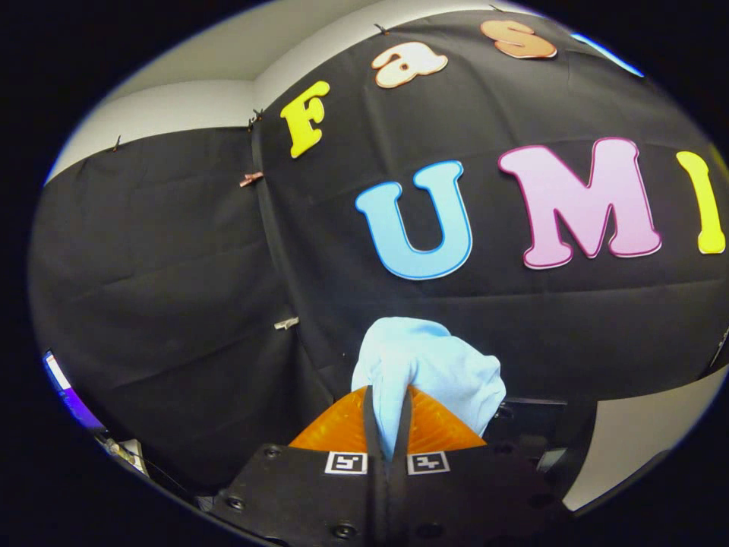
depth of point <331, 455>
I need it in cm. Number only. 6.3
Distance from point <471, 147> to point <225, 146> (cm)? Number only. 105.4
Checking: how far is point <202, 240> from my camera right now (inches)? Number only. 31.0
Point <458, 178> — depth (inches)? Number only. 19.7
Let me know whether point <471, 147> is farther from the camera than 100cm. no
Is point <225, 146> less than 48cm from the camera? no
